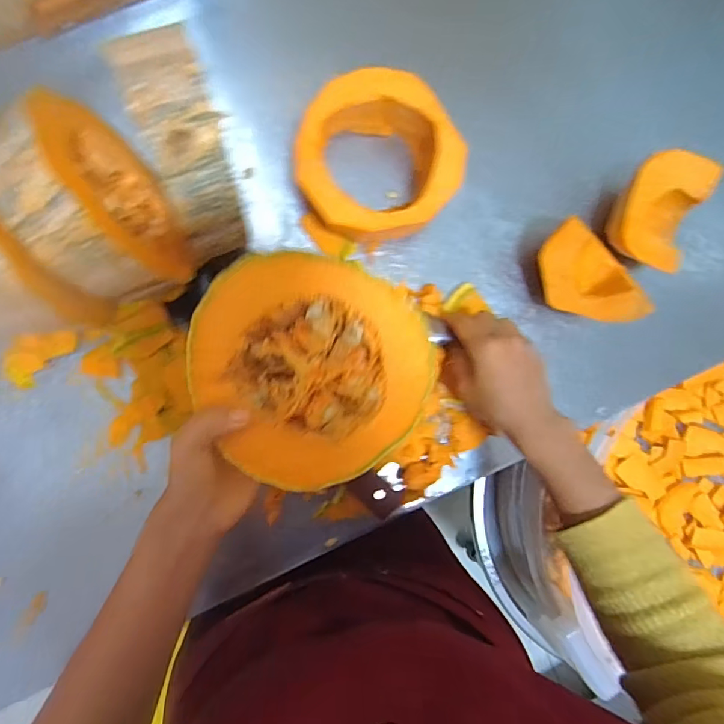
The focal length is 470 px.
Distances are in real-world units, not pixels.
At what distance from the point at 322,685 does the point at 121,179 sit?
40.8 cm

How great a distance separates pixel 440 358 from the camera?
48.1cm

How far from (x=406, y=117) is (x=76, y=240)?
33.4 cm

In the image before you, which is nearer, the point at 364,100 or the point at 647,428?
the point at 364,100

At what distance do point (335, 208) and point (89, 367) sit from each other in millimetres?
284

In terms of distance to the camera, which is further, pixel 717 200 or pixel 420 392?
pixel 717 200

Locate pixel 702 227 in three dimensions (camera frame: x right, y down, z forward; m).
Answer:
(0.386, -0.155, 0.575)

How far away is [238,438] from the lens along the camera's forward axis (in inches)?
11.64

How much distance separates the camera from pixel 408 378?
0.292 meters

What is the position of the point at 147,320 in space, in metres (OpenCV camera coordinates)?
(-0.209, -0.040, 0.431)

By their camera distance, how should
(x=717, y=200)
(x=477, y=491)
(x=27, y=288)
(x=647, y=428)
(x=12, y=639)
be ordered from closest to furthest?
(x=27, y=288)
(x=12, y=639)
(x=717, y=200)
(x=647, y=428)
(x=477, y=491)

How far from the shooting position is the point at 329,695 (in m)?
0.219

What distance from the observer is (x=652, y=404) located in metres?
0.677

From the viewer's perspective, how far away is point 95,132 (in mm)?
375

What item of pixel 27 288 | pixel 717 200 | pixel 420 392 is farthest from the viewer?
pixel 717 200

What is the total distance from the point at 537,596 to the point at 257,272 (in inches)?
27.26

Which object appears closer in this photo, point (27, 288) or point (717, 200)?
point (27, 288)

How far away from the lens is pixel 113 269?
33.5cm

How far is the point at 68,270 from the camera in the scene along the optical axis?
32.6 centimetres

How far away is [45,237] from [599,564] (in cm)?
46.8

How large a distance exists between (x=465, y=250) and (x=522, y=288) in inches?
2.87

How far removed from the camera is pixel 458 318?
1.492 feet

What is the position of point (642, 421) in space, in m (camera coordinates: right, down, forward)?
(0.381, 0.082, 0.681)
